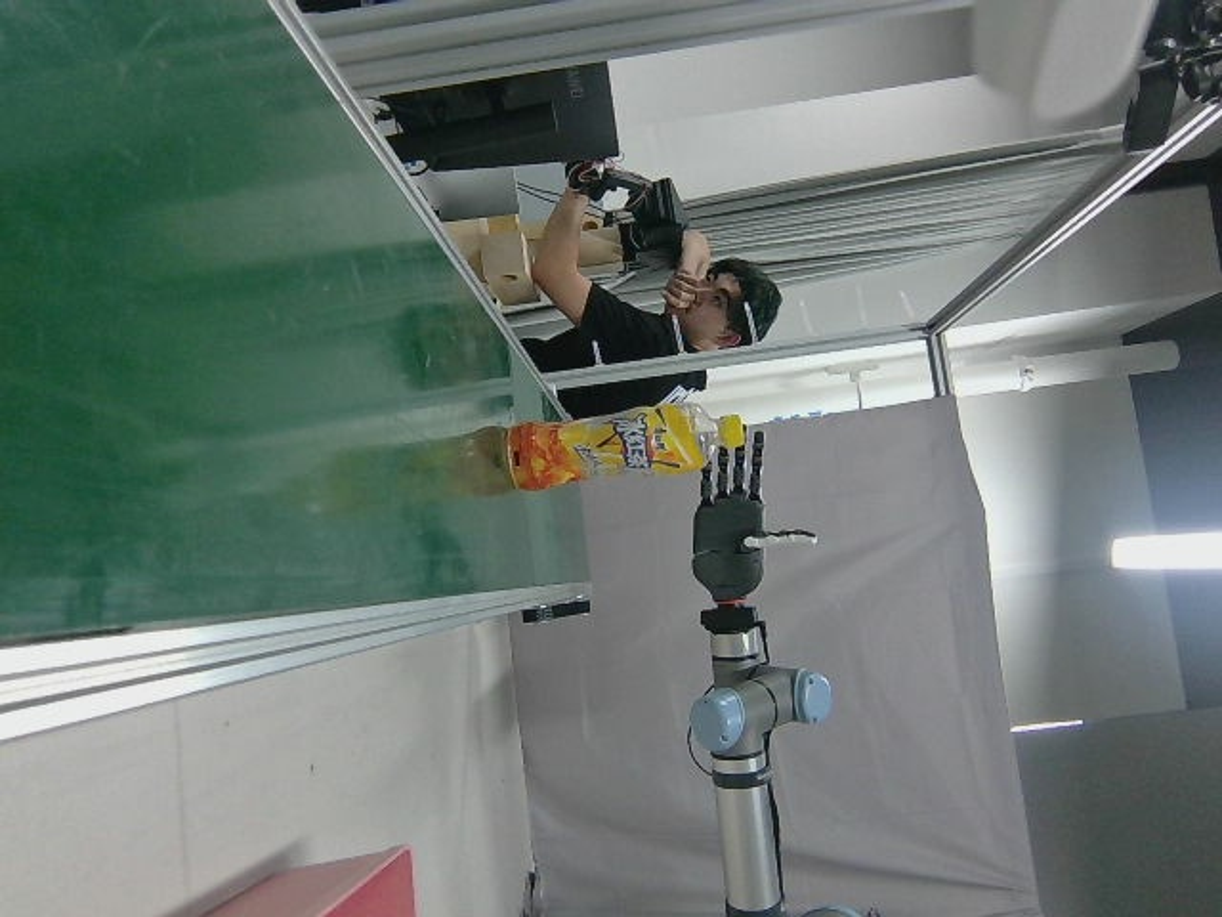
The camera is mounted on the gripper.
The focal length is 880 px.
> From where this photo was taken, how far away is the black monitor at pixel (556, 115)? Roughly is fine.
1.18 meters
